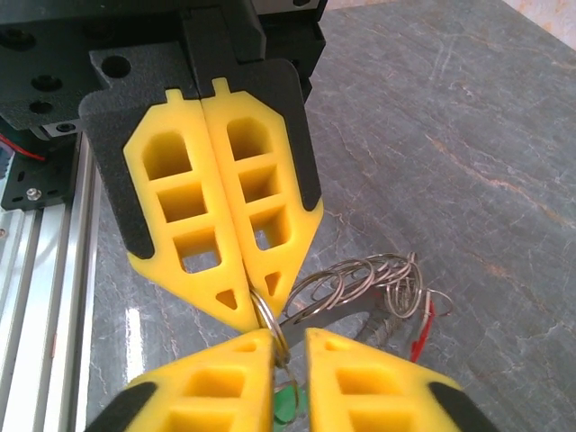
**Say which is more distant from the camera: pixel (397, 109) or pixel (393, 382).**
Pixel (397, 109)

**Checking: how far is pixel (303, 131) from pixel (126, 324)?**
About 273 millimeters

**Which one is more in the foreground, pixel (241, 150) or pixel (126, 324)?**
Pixel (241, 150)

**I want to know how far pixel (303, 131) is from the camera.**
About 96 millimeters

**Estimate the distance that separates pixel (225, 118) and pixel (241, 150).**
About 15 millimeters

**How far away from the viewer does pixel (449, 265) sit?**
About 324 millimeters

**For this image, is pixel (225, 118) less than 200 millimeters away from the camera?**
Yes

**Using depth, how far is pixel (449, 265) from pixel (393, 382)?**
About 287 millimeters

